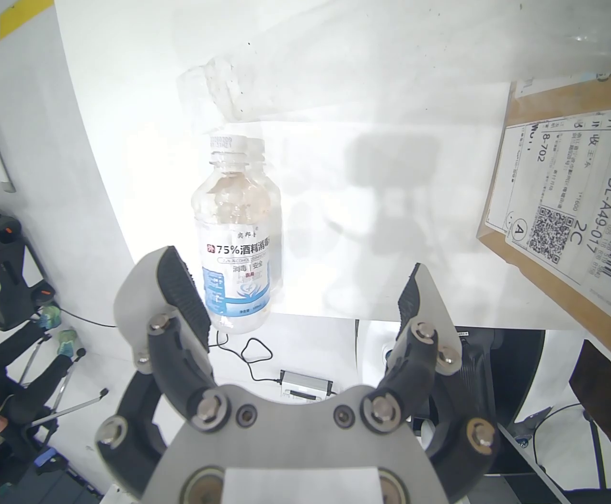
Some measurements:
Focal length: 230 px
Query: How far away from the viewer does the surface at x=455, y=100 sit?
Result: 6.6 inches.
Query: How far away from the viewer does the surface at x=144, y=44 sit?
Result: 7.1 inches.
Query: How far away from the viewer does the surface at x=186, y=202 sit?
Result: 9.4 inches.
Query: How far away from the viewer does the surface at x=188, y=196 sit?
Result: 9.3 inches.
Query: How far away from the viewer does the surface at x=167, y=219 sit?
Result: 9.9 inches.
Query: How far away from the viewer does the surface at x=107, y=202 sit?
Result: 38.4 inches.
